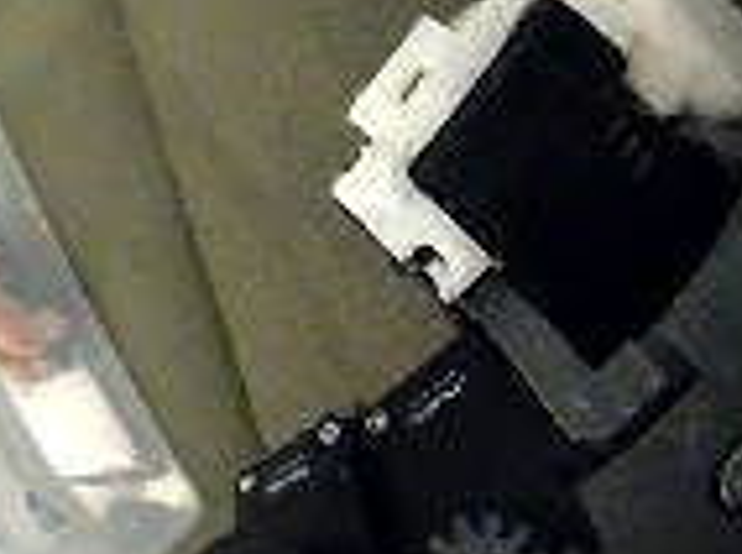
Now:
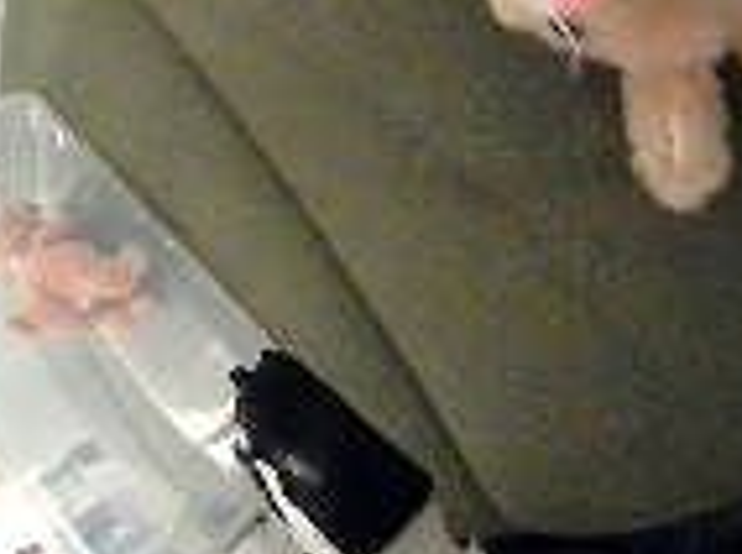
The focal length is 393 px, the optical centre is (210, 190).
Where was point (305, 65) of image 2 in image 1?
[282, 230]
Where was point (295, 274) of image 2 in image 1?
[203, 386]
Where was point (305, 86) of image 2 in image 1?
[275, 248]
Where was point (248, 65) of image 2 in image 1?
[224, 196]
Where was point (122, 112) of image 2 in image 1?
[74, 156]
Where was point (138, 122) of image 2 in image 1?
[88, 177]
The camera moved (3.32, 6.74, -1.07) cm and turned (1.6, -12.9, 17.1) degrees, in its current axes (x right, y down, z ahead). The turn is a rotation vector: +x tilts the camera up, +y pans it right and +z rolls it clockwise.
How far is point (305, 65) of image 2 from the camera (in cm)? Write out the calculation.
In image 1: (282, 230)
Lens distortion: small
With the camera's turn undone = (282, 230) rotated by (-1.6, 12.9, -17.1) degrees = (389, 206)
Parallax in y = 206 - 65 = 141 px
Pixels from centre = 206 - 190 = 16 px
Depth = (focal length * move down - pixels from centre * move ahead) / parallax = (393 * 6.74 - 16 * (-1.07)) / 141 = (2648.82 - (-17.12)) / 141 = 2665.94 / 141 = 18.9 cm
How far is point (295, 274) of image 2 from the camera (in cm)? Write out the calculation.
In image 1: (203, 386)
Lens distortion: too large to triangulate
Depth ~ 23.1 cm
